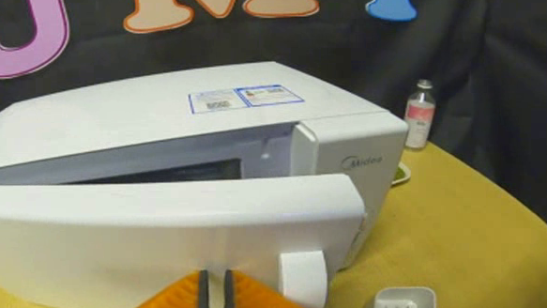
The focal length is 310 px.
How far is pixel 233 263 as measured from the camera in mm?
138

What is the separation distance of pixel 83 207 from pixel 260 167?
5.12 inches

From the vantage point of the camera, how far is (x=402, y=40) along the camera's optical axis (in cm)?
58.2

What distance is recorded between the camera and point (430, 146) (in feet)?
2.101

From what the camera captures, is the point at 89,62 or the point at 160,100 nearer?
the point at 160,100

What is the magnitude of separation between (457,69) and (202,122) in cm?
67.9

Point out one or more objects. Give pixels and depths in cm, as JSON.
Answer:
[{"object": "handle", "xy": [305, 277], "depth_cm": 12.9}, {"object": "white microwave", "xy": [178, 122], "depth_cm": 20.2}]

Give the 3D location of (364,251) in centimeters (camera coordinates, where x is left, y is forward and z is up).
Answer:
(-12.6, 36.9, -14.3)

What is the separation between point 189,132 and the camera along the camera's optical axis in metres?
0.185

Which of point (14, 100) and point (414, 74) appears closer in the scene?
point (14, 100)

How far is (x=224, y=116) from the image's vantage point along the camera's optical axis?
0.210 metres

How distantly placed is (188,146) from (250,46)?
1.269 feet

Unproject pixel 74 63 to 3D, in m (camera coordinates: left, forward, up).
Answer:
(0.341, 0.423, 0.190)

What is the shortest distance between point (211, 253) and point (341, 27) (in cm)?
57.9

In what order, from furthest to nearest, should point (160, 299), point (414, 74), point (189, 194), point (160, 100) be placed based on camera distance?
1. point (414, 74)
2. point (160, 100)
3. point (189, 194)
4. point (160, 299)

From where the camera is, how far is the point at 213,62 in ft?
1.642

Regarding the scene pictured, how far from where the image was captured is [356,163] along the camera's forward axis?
0.200 meters

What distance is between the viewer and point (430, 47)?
0.583m
